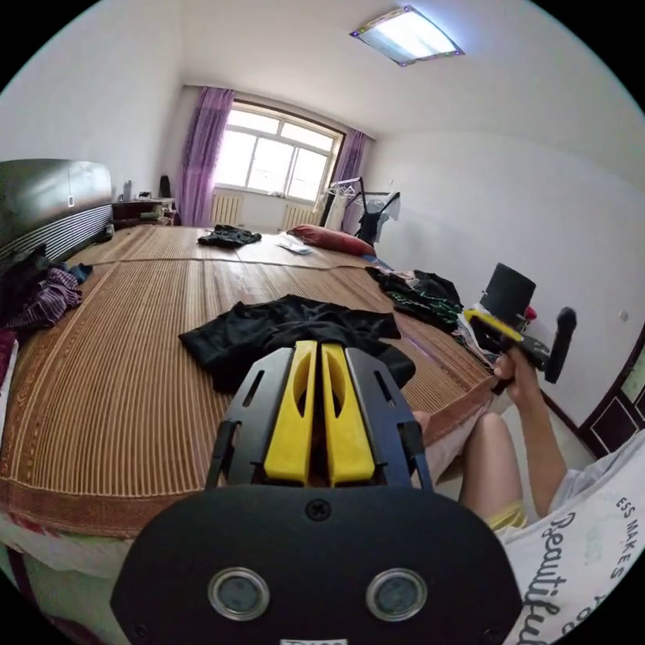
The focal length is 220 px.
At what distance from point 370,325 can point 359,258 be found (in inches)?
45.08

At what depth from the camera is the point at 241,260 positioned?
106.9cm

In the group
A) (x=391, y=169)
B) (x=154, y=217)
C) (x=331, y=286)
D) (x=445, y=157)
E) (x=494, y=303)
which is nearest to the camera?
(x=331, y=286)

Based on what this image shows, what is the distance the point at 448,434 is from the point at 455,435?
1.47 inches

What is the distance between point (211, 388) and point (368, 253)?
189.2 cm

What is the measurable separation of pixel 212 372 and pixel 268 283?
0.548m

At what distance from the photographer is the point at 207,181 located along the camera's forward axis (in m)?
3.148

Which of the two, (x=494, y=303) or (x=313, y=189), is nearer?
(x=494, y=303)

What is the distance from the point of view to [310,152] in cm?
393.7

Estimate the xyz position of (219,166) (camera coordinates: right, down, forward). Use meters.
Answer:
(-1.805, -2.855, 3.226)

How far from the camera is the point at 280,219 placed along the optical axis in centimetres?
436.6

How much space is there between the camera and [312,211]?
454.8cm

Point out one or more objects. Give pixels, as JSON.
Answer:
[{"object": "black shirt", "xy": [289, 331]}, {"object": "bed mat", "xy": [115, 396]}]

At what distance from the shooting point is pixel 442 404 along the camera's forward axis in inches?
20.96

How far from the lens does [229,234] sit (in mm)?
1482

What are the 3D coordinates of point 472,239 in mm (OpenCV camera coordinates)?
(2151, -1226, 2688)

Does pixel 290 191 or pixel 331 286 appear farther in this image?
pixel 290 191

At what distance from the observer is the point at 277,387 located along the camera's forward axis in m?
0.088
